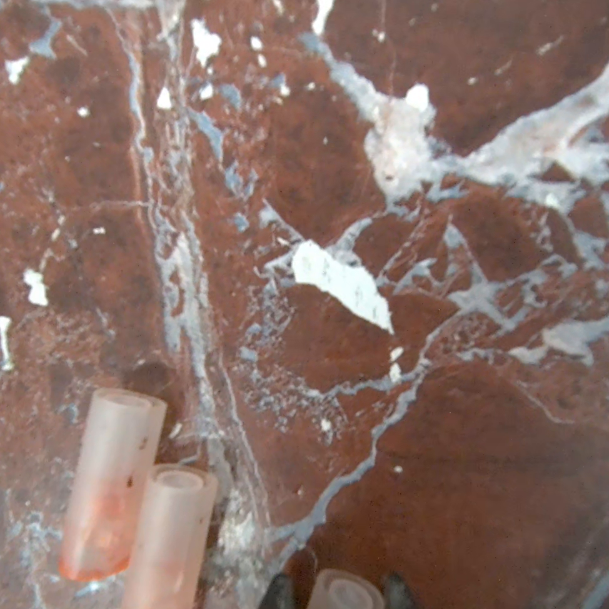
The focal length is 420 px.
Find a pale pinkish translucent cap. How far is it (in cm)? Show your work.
Position in the image: (123, 426)
Edge pixels: (74, 479), (142, 494)
Span in the image = sqrt((142 - 74)^2 + (494 - 479)^2) = 70 px
True span ≈ 1.5 cm
Depth = focal length * true span / span in the image = 420 * 1.5 / 70 = 9.0 cm
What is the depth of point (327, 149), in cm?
9.6
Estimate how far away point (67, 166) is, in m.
0.10
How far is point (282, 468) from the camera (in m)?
0.10
